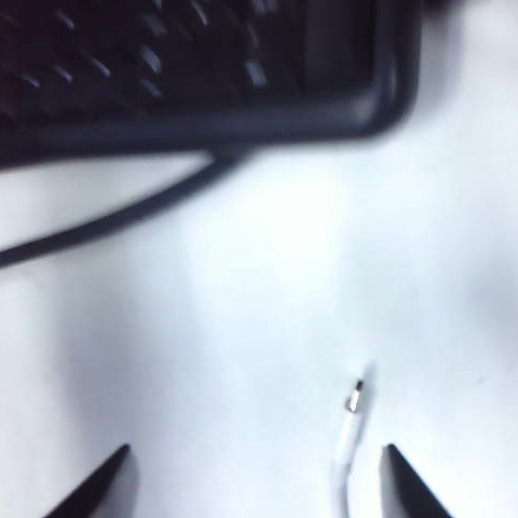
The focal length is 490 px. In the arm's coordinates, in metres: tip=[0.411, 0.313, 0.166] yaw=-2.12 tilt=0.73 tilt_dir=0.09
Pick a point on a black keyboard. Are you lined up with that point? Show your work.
Black keyboard: at (59, 78)
Spot straight below the gripper: (380, 380)
Offset right in the picture ~ -0.103 m
Offset up in the picture ~ 0.099 m
Picture right, in the arm's axes = (cos(yaw), sin(yaw)) = (cos(-2.12), sin(-2.12)) = (-0.522, -0.853)
Picture up, in the arm's axes = (-sin(yaw), cos(yaw)) = (0.853, -0.522)
Move = offset right * picture right + offset up * picture up = -0.103 * (-0.522, -0.853) + 0.099 * (0.853, -0.522) = (0.138, 0.036) m
Goal = tip + move = (0.411, 0.313) + (0.138, 0.036) = (0.549, 0.349) m
Distance to move = sqrt(0.138**2 + 0.036**2) = 0.143 m
Lined up (within 0.02 m)? 0.143 >= 0.02, so no
